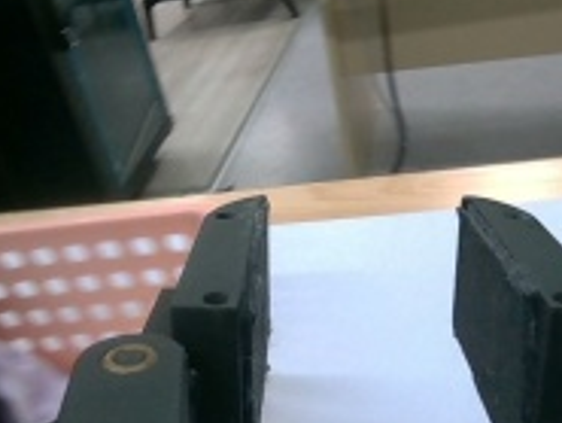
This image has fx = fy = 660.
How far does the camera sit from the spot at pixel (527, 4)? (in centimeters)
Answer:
135 centimetres
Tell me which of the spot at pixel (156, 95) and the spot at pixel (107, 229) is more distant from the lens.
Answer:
the spot at pixel (156, 95)
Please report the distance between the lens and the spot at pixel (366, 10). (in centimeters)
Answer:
140 centimetres
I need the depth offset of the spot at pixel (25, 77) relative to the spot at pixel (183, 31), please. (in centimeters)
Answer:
-199 centimetres
